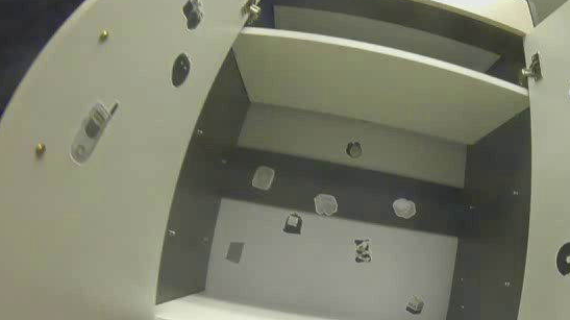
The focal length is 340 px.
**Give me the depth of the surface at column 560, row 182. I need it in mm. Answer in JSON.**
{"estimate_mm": 305}

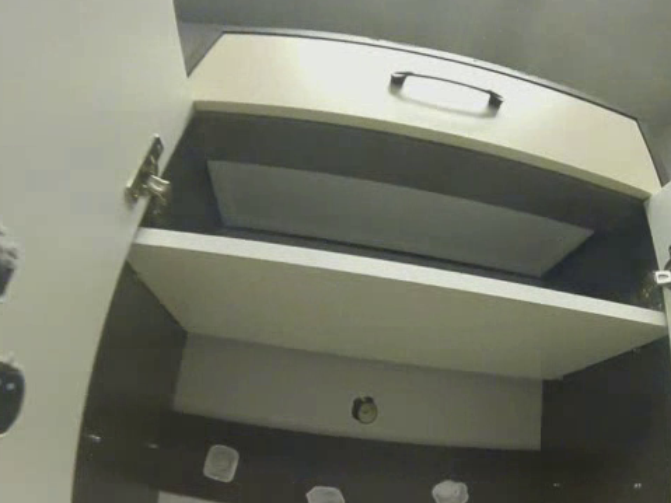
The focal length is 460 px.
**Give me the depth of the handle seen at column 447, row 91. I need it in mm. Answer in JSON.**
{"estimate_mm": 420}

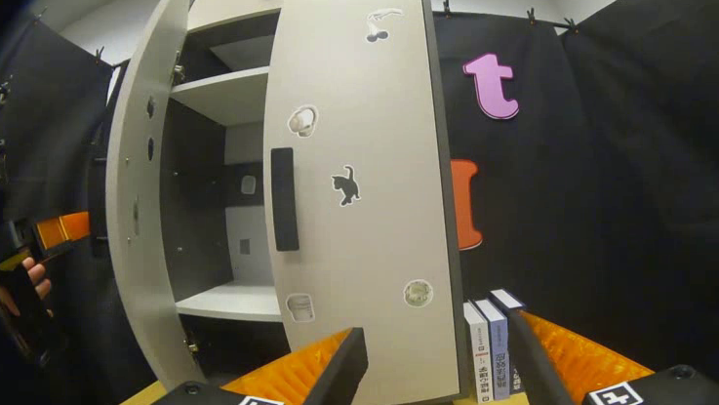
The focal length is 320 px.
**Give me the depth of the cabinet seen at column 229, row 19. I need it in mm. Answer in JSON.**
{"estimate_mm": 490}

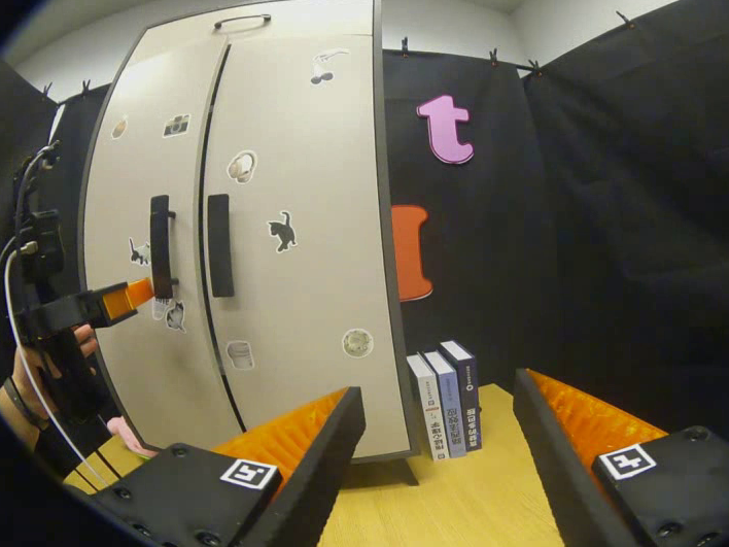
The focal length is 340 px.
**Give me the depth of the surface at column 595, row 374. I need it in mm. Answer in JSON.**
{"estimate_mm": 912}

